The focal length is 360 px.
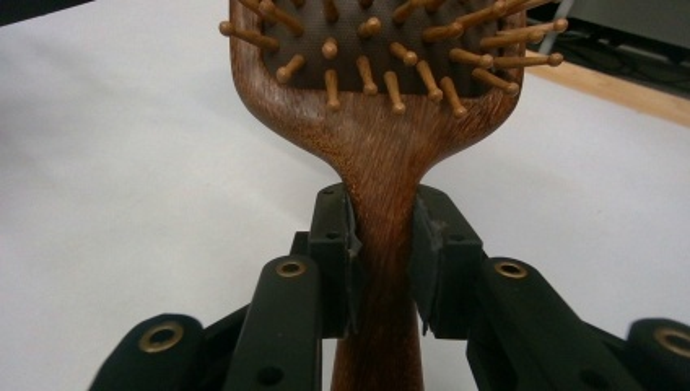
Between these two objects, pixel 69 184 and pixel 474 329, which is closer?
pixel 474 329

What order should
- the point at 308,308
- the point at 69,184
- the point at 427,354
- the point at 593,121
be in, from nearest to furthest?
the point at 308,308
the point at 427,354
the point at 69,184
the point at 593,121

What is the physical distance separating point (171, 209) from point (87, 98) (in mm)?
164

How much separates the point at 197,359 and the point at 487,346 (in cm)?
5.2

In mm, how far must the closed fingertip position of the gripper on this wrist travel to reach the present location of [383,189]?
34

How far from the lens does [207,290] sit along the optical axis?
196mm

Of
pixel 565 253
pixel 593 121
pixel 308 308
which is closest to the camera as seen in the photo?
pixel 308 308

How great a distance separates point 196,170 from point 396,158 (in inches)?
8.44

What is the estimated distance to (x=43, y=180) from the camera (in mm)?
245

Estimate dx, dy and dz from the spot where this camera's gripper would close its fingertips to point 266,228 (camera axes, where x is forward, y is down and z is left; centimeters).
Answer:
(11.2, 1.5, 5.8)

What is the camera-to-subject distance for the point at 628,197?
25.2 centimetres

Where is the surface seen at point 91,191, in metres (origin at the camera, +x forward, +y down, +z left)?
(0.239, -0.002, 0.172)

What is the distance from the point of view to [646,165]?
276 mm

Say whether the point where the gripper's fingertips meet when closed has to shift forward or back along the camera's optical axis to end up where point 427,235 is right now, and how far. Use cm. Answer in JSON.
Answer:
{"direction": "back", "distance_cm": 3.7}

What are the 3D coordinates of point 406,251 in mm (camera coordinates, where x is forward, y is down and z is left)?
(85, 14, -15)

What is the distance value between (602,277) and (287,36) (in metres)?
0.229

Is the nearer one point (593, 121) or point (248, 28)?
point (248, 28)

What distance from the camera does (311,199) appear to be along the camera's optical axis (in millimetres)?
241

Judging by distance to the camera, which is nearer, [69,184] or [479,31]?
[479,31]

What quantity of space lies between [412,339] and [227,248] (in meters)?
0.157

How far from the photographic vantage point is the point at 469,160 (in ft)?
0.892

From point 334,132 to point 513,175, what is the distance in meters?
0.227

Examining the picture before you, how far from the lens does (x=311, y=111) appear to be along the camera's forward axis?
7.6 centimetres

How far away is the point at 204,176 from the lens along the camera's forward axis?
9.90 inches

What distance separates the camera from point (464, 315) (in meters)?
0.072

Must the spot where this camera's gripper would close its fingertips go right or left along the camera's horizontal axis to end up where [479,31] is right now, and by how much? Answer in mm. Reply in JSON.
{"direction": "right", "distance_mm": 21}

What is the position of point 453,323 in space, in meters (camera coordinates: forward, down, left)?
(0.073, 0.026, -0.022)
